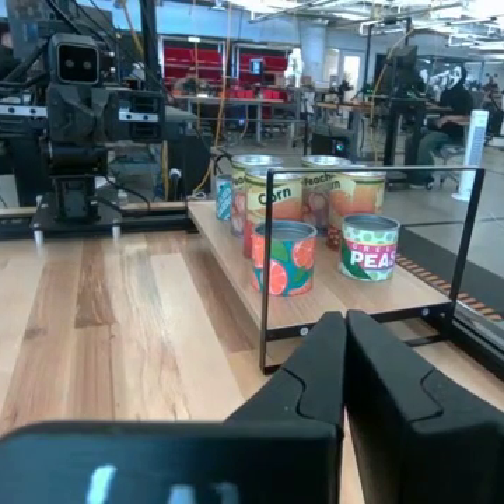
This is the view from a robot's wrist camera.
Operator: Planning a pinch grasp on the silver-topped can at (x=370, y=233): how wide is it, in millimeters? Return JSON.
Robot: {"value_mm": 63}
Operator: The silver-topped can at (x=370, y=233) from the orange-patterned can at (x=357, y=186), distance, in millimeters? Return JSON.
Robot: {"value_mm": 94}
Operator: How far from the camera would you say the orange-patterned can at (x=357, y=186) is, in millimeters? Return JSON.
Robot: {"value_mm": 569}
